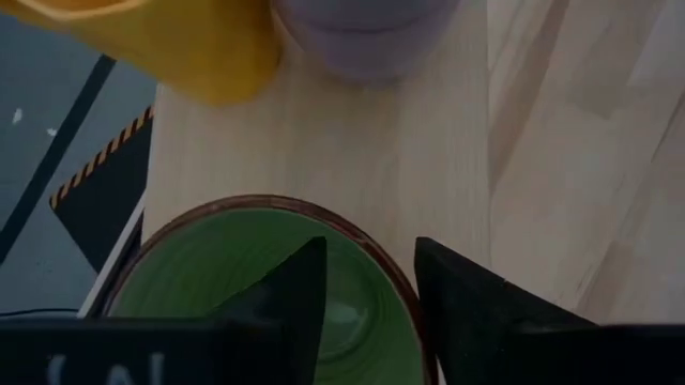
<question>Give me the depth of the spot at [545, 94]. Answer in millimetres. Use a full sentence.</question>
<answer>The spot at [545, 94] lies at roughly 327mm from the camera.</answer>
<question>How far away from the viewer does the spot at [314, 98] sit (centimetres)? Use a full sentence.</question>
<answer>In camera coordinates, the spot at [314, 98] has a depth of 19.5cm.</answer>
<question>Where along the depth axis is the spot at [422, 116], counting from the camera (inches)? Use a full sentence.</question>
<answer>The range from the camera to the spot at [422, 116] is 7.5in.</answer>
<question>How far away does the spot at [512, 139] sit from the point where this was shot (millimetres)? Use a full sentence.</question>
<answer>Relative to the camera, the spot at [512, 139] sits at a depth of 326mm.</answer>
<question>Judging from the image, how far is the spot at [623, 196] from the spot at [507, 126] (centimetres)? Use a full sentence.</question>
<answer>distance from the spot at [623, 196] to the spot at [507, 126] is roughly 11.9cm</answer>
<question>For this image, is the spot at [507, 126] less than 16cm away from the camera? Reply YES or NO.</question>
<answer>NO</answer>
